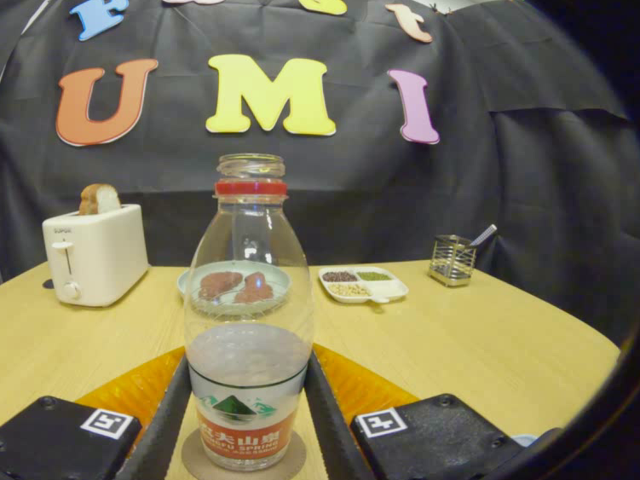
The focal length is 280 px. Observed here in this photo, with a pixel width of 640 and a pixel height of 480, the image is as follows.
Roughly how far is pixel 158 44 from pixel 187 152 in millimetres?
433

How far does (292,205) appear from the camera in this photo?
2.282ft

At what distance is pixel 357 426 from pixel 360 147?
0.769 m

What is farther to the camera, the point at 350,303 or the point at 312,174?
the point at 312,174

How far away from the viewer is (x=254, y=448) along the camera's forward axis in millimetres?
103

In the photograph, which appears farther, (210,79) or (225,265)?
(210,79)

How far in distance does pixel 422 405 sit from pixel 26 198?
35.56 inches

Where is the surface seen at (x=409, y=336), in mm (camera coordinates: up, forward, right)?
(-146, 351, 130)

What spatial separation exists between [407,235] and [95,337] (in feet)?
2.713

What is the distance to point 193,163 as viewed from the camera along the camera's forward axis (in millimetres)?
593

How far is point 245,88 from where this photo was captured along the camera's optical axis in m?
0.618

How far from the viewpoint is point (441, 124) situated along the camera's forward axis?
0.842 m

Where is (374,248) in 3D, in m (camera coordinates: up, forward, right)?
(-0.028, 0.808, 0.161)

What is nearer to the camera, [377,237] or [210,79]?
[210,79]

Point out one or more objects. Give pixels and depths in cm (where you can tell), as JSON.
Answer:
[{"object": "wire holder", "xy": [452, 259]}, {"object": "white toaster", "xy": [94, 255], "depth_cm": 30.7}, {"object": "clear bottle", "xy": [248, 302]}, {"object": "round grey coaster", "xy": [204, 464]}, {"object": "orange mat", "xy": [136, 391], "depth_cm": 7.8}]

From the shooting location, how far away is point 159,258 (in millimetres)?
596

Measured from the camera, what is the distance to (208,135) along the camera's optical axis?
599mm

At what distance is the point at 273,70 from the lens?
64.0 cm
